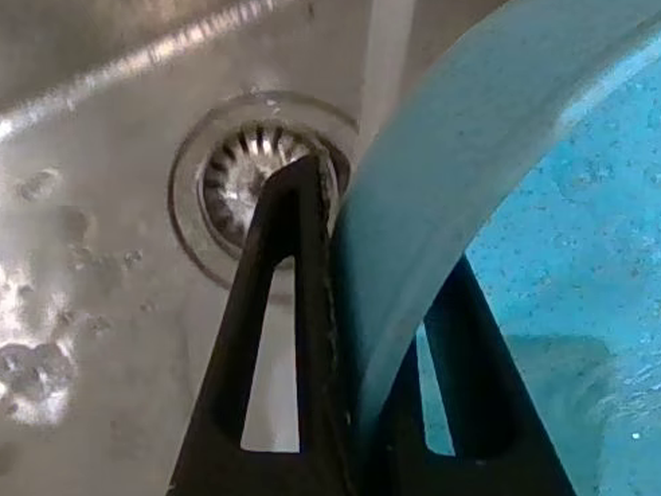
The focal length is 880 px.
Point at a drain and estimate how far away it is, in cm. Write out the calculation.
Position in the image: (265, 131)
Opposite edges: (176, 231), (336, 110)
Size in the image = sqrt((336 - 176)**2 + (231 - 110)**2) = 201 px
Physical size ~ 11.0 cm
Depth = focal length * physical size / size in the image = 880 * 11.0 / 201 = 48.2 cm
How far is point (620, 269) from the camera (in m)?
0.147
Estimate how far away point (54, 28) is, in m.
0.429
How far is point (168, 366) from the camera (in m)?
0.433
